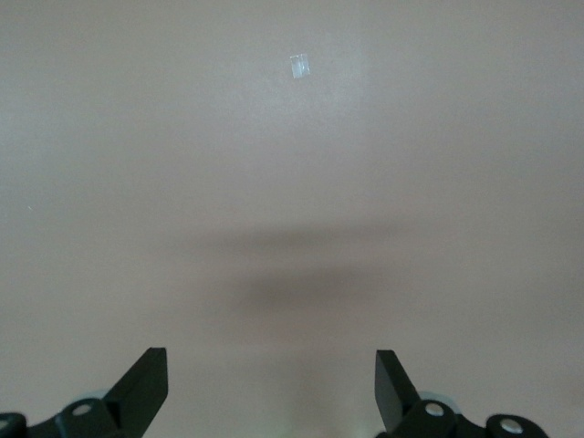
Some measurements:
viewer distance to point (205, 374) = 622 mm.
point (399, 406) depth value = 114 mm.
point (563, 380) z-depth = 605 mm.
